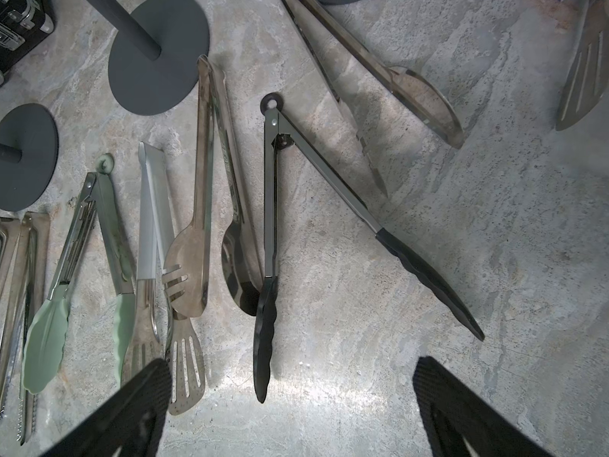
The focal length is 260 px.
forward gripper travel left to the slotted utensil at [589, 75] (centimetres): 15
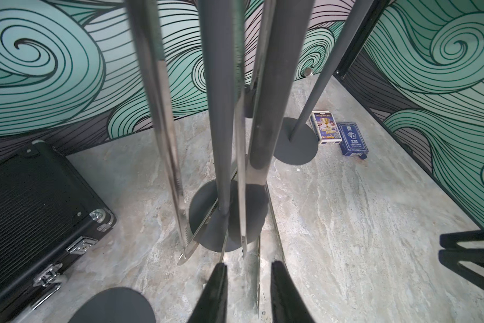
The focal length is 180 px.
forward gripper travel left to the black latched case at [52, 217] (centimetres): 16
